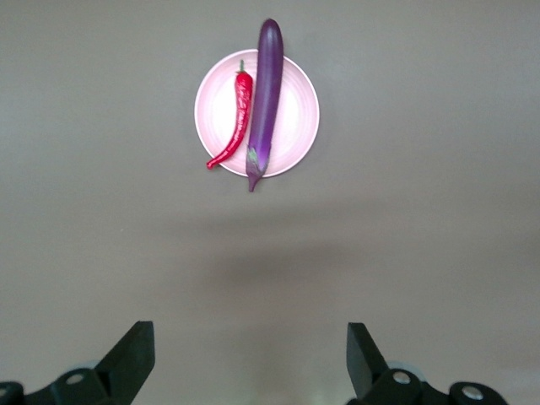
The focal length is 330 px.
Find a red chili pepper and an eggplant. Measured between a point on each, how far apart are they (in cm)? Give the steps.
Red chili pepper: pixel (245, 80), depth ≈ 50.7 cm
Eggplant: pixel (271, 41), depth ≈ 46.6 cm
Difference across the image ≈ 5.7 cm
Depth difference = 50.7 − 46.6 = 4.1 cm
Straight-line distance = √(difference across the image² + depth difference²) = √(5.7² + 4.1²) = 7.0 cm
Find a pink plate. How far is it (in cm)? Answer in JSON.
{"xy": [297, 120], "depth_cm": 53.5}
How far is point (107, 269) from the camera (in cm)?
59.6
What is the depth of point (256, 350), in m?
0.63
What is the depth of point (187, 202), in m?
0.57
